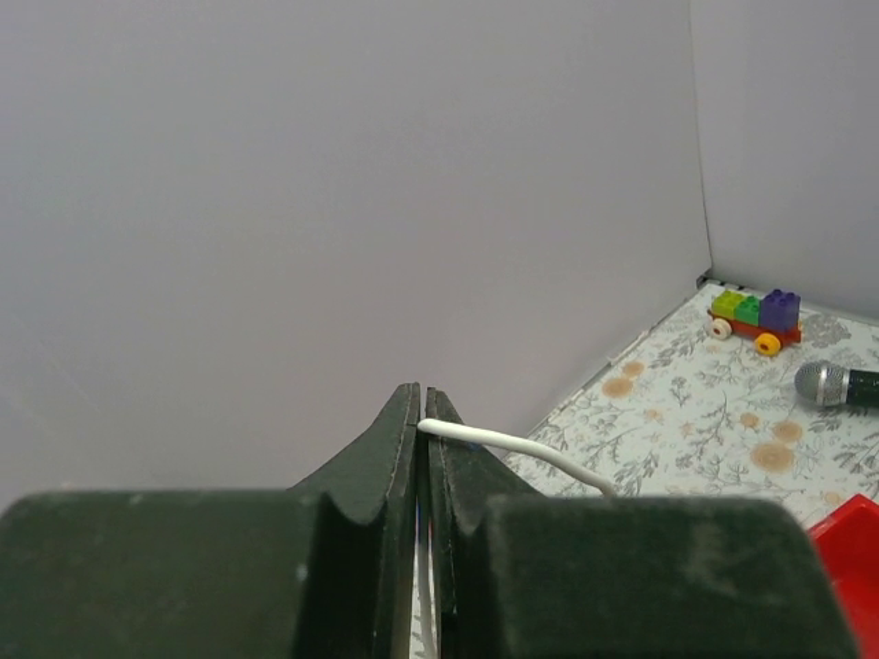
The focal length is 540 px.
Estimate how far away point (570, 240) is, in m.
0.673
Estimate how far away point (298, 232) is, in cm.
48.7
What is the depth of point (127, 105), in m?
0.389
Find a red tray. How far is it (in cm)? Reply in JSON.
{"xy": [846, 536], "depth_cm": 43.2}
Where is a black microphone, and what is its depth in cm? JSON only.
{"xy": [822, 383], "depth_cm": 57.1}
